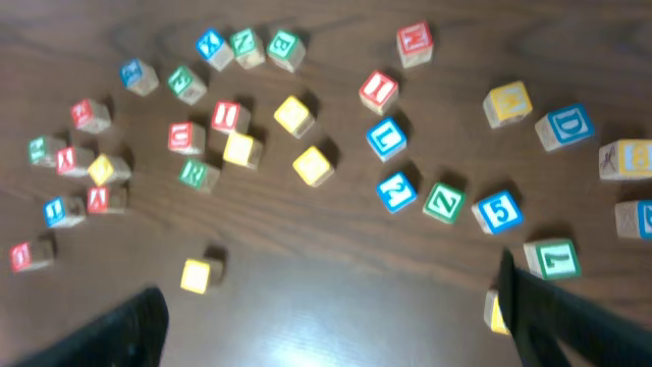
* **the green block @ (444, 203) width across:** 3.0 centimeters
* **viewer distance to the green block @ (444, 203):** 31.0 centimeters
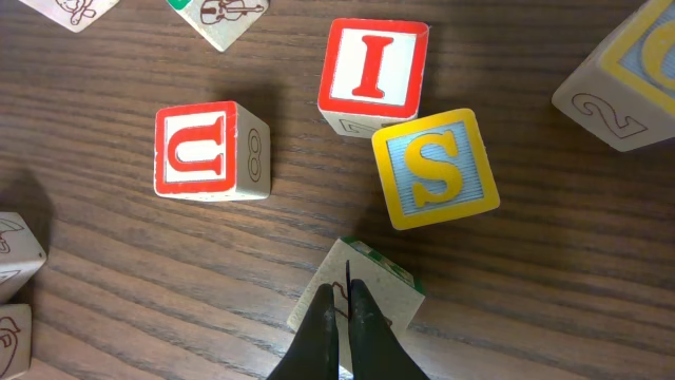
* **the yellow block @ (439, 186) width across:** 3.0 centimeters
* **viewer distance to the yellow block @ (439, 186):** 9.6 centimeters
